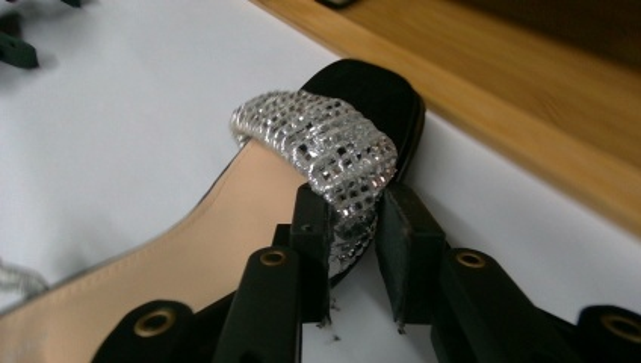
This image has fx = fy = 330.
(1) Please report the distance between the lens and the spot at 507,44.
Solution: About 17.9 cm
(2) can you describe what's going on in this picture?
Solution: a black robot gripper has its jaws around the side of a sandal with a sparkly silver strap and a tan insole. the sandal is lying on a white surface, with a light wooden edge running along the upper right. a bit of a dark green object pokes in at the top left.
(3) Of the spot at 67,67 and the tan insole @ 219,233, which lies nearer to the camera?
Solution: The tan insole @ 219,233
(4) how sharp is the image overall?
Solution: it's a little soft and grainy, but the main things are still easy to make out.
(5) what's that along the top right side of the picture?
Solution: it's something made of light brown wood with a straight edge.
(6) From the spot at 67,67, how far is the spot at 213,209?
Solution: About 20.9 cm
